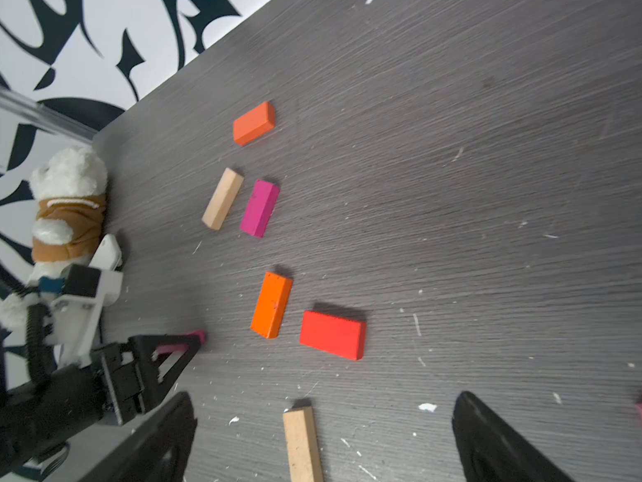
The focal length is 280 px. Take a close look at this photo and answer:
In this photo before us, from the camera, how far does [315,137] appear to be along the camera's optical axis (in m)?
0.324

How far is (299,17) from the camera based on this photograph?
0.384 meters

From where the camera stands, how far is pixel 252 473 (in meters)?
0.282

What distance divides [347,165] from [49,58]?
0.665 meters

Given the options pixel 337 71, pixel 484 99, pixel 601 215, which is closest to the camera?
pixel 601 215

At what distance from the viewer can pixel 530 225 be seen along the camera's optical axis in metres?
0.197

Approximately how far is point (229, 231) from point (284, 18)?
0.958ft

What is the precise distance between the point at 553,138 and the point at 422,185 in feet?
0.313

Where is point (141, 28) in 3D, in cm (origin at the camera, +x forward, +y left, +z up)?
(49.9, 31.1, 34.5)

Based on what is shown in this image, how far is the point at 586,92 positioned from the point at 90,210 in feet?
2.376

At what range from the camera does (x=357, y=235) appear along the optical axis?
27.1cm

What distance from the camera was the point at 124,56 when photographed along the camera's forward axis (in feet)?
1.796

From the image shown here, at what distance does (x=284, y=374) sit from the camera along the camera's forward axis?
28.5cm

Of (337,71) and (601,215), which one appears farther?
(337,71)

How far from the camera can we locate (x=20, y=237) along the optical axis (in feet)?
2.057

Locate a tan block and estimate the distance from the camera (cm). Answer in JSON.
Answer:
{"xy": [302, 447], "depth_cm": 24.2}

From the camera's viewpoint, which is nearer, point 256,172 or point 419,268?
point 419,268

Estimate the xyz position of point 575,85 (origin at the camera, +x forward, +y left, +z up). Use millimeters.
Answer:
(199, -186, 105)
